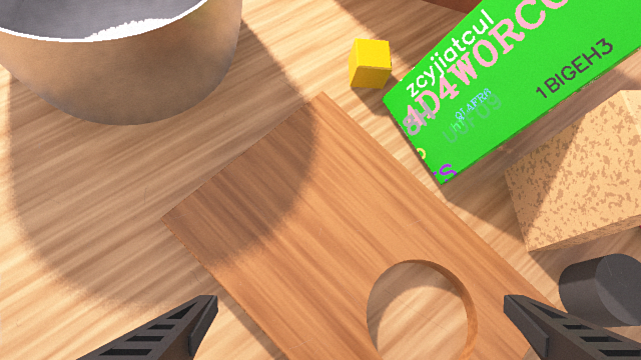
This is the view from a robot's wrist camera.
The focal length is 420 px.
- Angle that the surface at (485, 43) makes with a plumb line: 32 degrees
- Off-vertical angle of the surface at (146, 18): 90 degrees
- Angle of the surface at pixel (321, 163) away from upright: 90 degrees
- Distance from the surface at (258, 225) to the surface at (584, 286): 0.161 meters
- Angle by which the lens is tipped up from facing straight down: 24 degrees
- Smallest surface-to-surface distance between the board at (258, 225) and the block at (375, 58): 0.020 meters
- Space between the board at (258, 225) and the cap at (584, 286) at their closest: 0.011 meters
